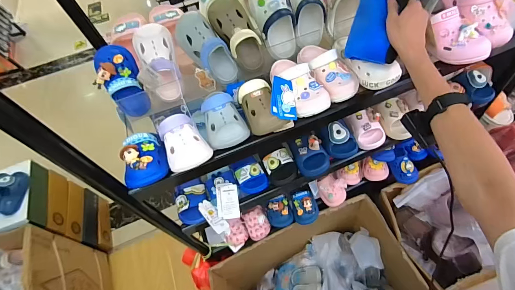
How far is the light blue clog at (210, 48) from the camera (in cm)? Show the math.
Edges: (179, 17), (234, 82)
Actual size ≈ 19.7 cm
Size in pixels = √((234 - 179)² + (82 - 17)²) = 85 px
Focal length ≈ 290 px
Depth = focal length × actual size / size in pixels = 290 × 19.7 / 85 = 67.2 cm
